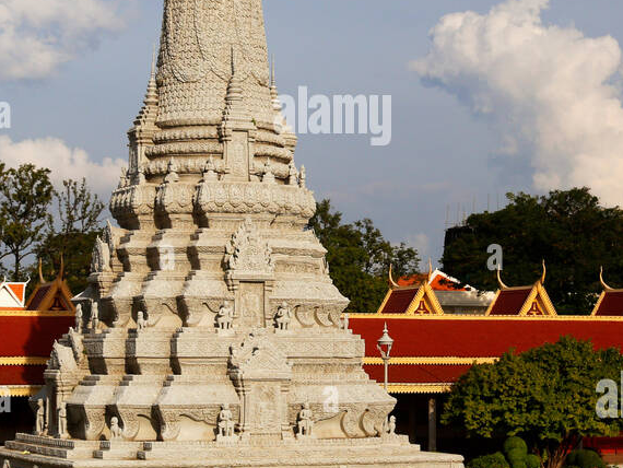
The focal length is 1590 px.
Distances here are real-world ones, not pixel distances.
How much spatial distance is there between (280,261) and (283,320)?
6.64ft

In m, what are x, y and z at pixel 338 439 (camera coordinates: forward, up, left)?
(43.95, -5.63, -0.74)

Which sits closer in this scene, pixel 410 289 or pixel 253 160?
pixel 253 160

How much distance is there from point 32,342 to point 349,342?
14.5 metres

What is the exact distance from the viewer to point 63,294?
194 ft

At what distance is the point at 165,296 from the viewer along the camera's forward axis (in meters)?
44.3

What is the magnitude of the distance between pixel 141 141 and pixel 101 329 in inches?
228

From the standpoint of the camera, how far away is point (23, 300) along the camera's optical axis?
67.8 metres

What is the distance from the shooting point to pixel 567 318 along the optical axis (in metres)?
60.9

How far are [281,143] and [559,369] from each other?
1308 cm

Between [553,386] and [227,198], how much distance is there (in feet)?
46.7

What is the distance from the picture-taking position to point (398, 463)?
42923mm

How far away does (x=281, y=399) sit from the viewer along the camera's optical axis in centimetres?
4280

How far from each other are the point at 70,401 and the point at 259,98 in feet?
33.9

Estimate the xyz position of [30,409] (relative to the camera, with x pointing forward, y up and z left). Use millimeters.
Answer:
(54929, -6013, 9663)

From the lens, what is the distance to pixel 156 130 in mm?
47290

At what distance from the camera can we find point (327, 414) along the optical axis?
43931 mm

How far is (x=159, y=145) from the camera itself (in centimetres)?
4709

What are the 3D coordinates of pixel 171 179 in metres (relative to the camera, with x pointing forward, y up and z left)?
(45.97, 1.57, 4.07)

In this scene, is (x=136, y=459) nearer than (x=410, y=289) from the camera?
Yes
